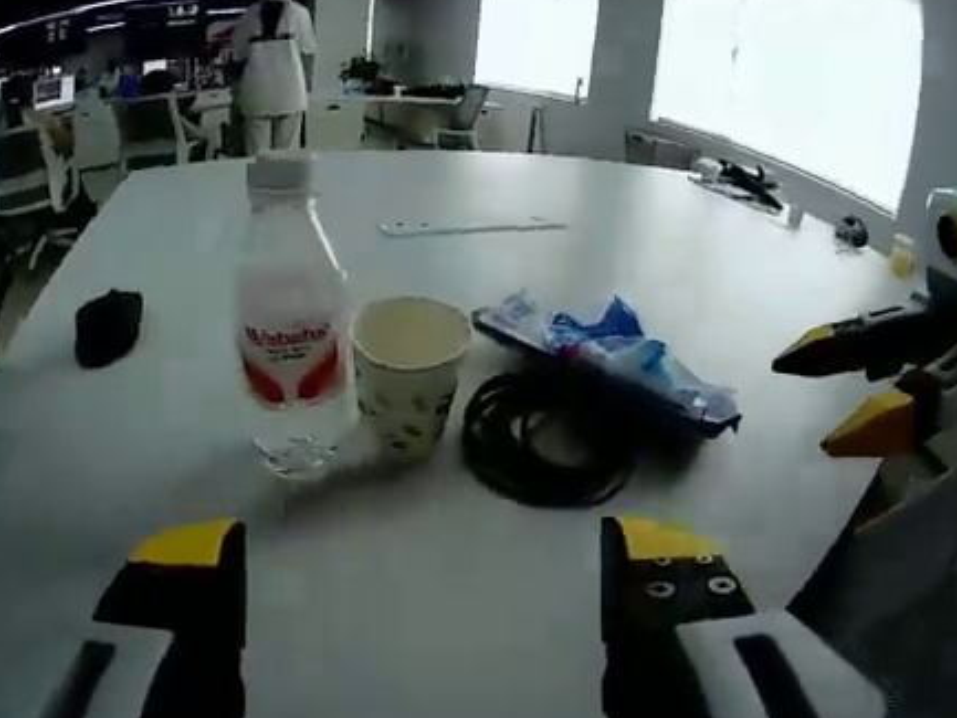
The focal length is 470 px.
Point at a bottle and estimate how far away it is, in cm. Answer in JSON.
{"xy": [290, 288], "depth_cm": 19.3}
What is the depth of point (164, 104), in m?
2.077
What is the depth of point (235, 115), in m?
2.573
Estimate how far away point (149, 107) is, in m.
2.070
